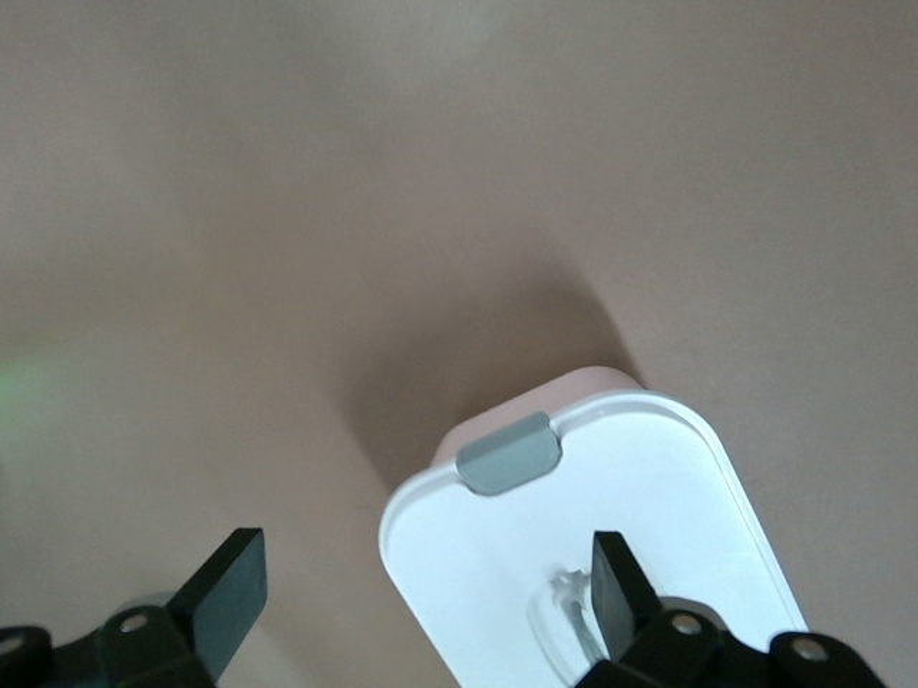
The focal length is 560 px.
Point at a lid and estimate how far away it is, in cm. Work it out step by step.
Position in the image: (489, 559)
Edges: (426, 633), (742, 489)
Size in pixels = √((742 − 426)² + (633 − 489)²) = 347 px
True size ≈ 23.5 cm
Distance from the camera = focal length × true size / size in pixels = 560 × 23.5 / 347 = 37.9 cm
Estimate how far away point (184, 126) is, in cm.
45.4
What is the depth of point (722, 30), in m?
0.403
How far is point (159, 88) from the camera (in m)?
0.447
